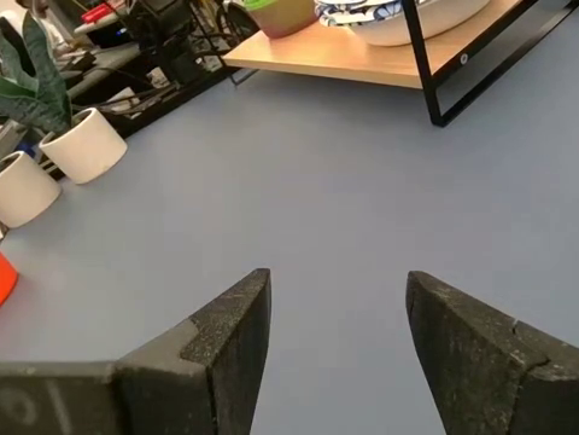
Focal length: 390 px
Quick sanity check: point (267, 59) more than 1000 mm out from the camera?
No.
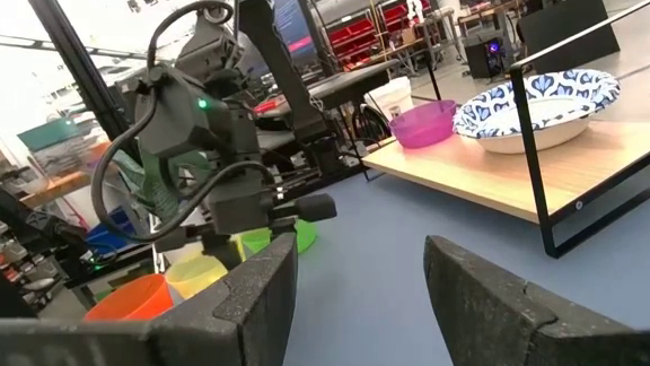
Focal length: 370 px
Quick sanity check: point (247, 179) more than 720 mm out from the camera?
No.
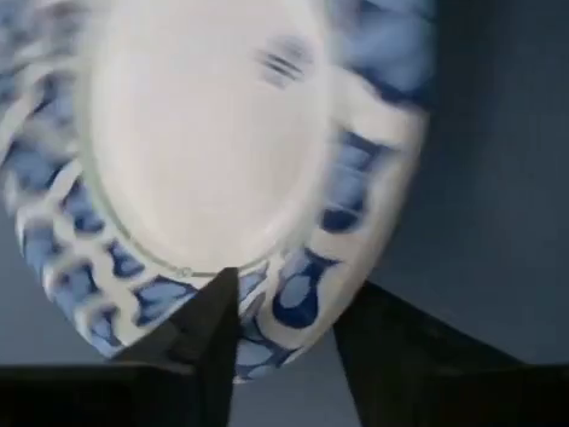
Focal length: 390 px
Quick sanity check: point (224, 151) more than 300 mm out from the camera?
No.
